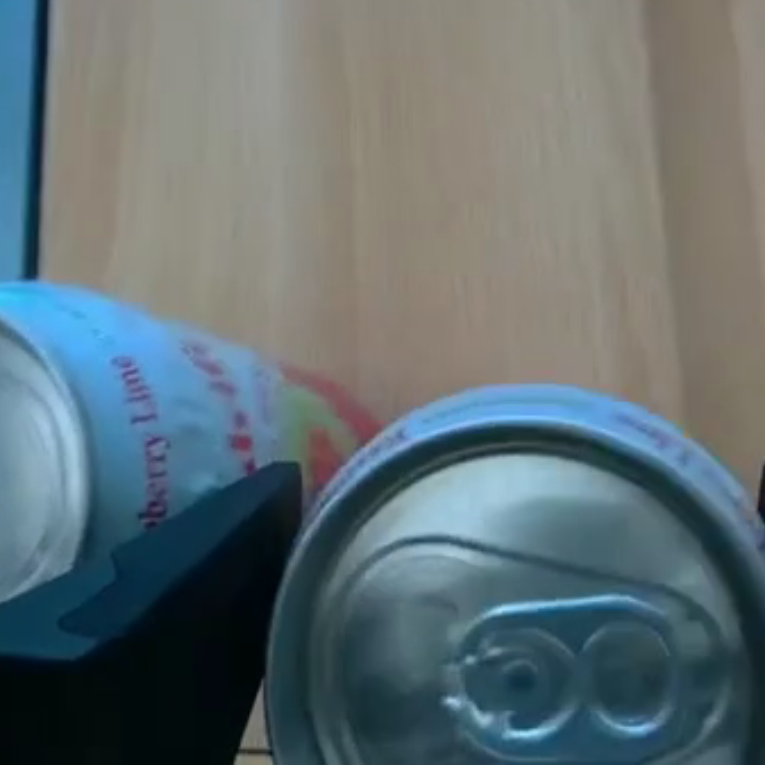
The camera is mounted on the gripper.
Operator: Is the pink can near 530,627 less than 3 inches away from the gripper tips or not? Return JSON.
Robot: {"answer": true}
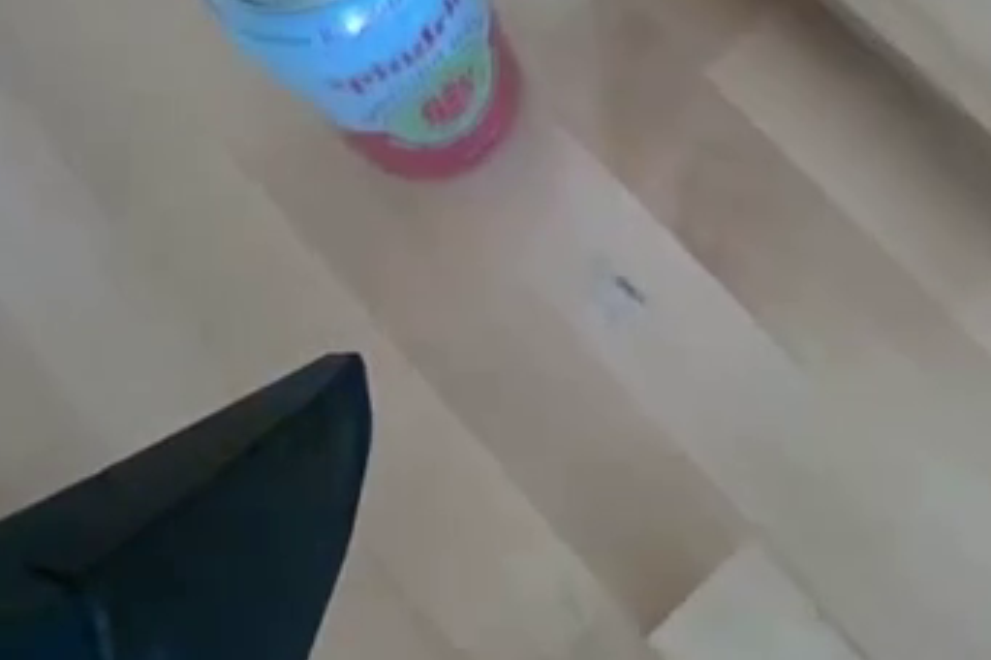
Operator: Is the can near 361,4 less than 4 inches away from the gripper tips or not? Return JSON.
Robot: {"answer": false}
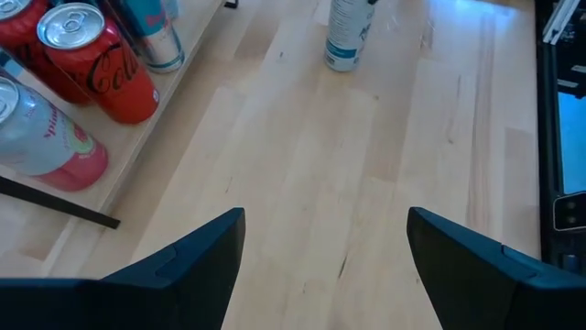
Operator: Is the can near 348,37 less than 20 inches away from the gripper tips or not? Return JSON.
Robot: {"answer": true}
